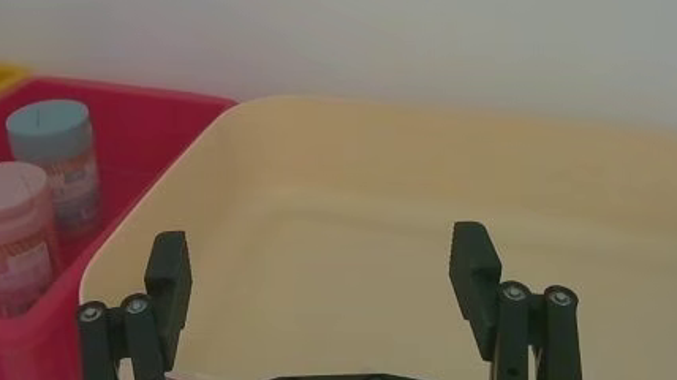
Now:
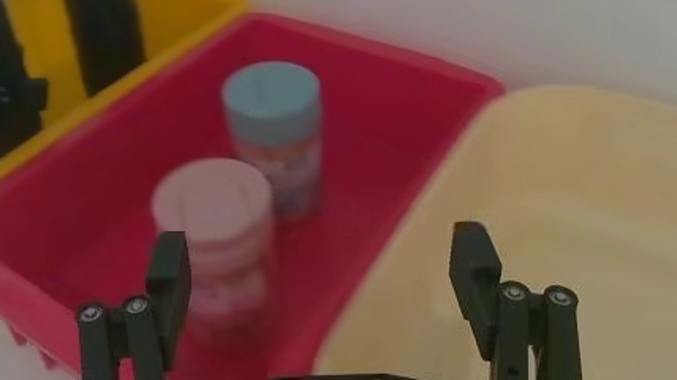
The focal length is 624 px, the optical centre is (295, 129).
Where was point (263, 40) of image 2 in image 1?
[43, 98]
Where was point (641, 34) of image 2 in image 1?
[327, 56]
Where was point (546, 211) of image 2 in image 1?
[285, 198]
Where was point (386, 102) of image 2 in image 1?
[152, 133]
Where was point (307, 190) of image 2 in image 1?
[87, 203]
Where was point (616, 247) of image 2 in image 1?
[336, 213]
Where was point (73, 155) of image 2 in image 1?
out of view
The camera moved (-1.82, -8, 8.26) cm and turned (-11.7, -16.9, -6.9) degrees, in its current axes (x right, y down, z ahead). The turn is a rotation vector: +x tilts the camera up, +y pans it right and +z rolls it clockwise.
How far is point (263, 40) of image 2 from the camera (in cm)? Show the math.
Same point in image 1: (43, 98)
Lens distortion: small
With the camera's turn undone = (43, 98) rotated by (11.7, 16.9, 6.9) degrees = (247, -45)
Parallax in y = -45 − 40 = -85 px
Pixels from centre = -45 − 129 = -174 px
Depth = (focal length × move down − pixels from centre × move ahead) / parallax = (624 × (-8) − (-174) × 8.26) / (-85) = (-4992 − (-1437.24)) / (-85) = -3554.76 / (-85) = 41.8 cm
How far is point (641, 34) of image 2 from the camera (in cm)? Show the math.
Same point in image 1: (327, 56)
Lens distortion: small
With the camera's turn undone = (327, 56) rotated by (11.7, 16.9, 6.9) degrees = (545, -71)
Parallax in y = -71 − 34 = -105 px
Pixels from centre = -71 − 129 = -200 px
Depth = (focal length × move down − pixels from centre × move ahead) / parallax = (624 × (-8) − (-200) × 8.26) / (-105) = (-4992 − (-1652)) / (-105) = -3340 / (-105) = 31.8 cm
